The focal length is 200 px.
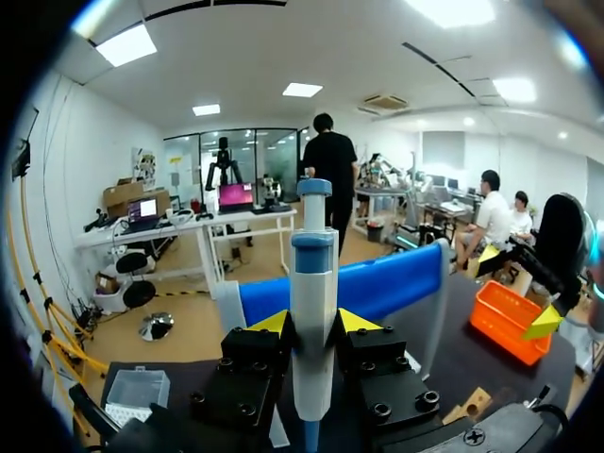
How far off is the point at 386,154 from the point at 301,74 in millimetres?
3637

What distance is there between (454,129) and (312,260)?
6095mm

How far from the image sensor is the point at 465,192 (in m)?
4.064

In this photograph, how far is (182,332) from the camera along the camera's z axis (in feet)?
3.963

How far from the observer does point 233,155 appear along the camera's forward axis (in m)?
4.972

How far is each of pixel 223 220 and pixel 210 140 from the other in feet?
14.737

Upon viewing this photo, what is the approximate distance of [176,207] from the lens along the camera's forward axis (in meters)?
3.605

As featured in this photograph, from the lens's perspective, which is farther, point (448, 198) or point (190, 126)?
point (190, 126)

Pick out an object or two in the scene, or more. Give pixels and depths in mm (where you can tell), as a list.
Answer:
- pipette stand (388,283): 205 mm
- white tip box (132,388)

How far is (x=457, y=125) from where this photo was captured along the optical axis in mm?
3420

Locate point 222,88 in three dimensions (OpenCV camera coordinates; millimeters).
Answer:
(-1507, -2498, 2454)

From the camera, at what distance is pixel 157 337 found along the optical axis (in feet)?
3.550

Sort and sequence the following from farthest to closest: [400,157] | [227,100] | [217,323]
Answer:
[400,157] → [227,100] → [217,323]

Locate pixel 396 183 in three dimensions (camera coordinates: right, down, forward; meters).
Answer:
(1.629, -0.997, 3.492)

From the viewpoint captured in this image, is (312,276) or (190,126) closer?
(312,276)

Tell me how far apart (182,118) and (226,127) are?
4.454 ft

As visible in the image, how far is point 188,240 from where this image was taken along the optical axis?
3087 millimetres

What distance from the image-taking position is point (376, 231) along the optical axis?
2.928 metres
